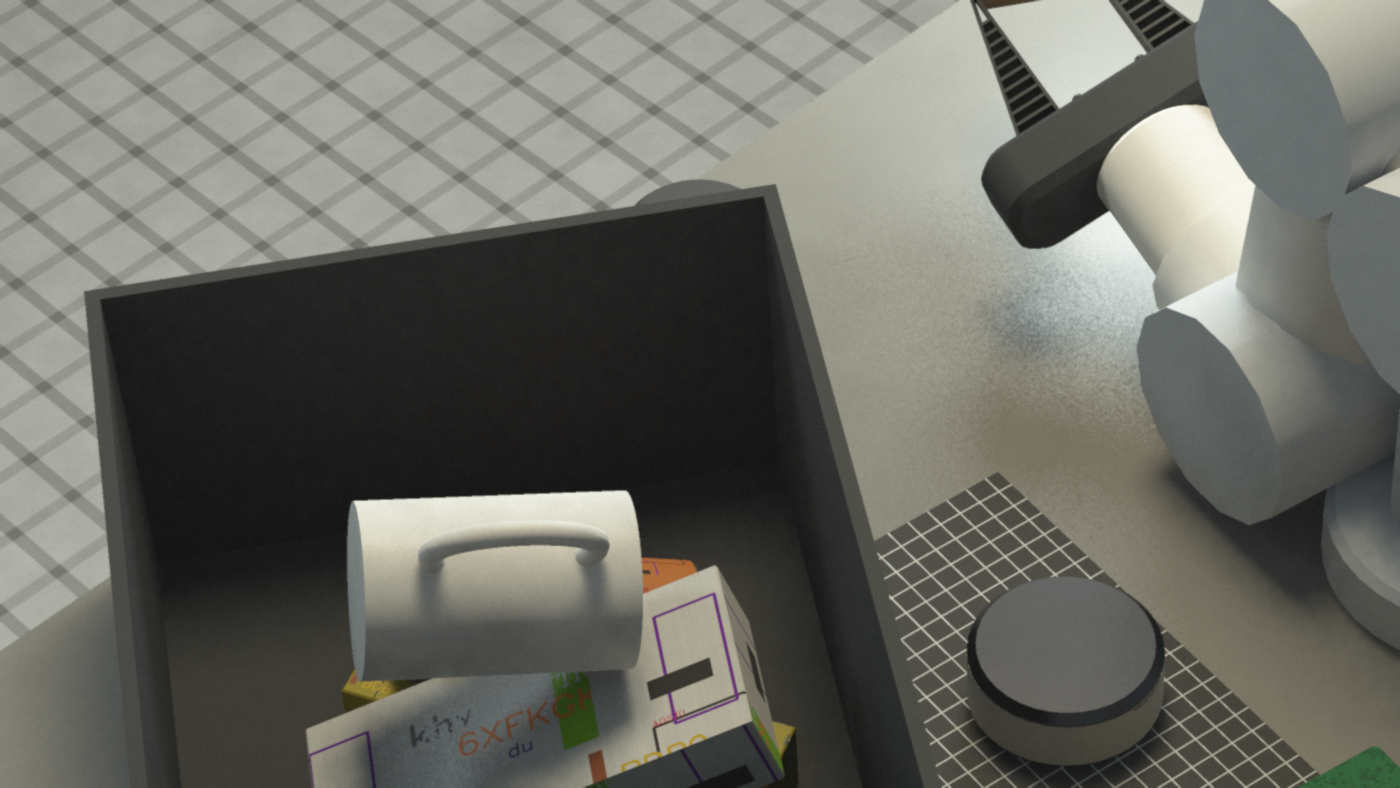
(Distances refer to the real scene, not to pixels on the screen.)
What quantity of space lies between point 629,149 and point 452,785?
1.676 metres

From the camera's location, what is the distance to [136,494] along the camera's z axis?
1.768 meters

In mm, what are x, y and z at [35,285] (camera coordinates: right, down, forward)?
(-528, -86, 3233)

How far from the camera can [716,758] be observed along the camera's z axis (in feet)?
5.397

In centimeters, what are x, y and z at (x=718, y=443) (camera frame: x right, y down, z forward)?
(0.8, 2.3, 185.7)

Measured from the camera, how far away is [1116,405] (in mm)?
1892

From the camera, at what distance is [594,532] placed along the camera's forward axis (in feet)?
5.265

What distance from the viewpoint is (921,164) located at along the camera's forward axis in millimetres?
2015

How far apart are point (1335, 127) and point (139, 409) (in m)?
0.532

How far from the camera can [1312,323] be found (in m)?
1.750

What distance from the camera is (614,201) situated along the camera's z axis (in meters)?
3.266

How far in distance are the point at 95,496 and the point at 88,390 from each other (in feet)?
0.375

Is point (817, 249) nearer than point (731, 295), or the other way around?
point (731, 295)

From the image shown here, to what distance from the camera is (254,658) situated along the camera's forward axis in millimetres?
1806

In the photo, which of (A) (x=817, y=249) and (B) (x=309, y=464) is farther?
(A) (x=817, y=249)

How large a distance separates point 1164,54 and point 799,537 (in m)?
0.282

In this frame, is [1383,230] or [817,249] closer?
[1383,230]
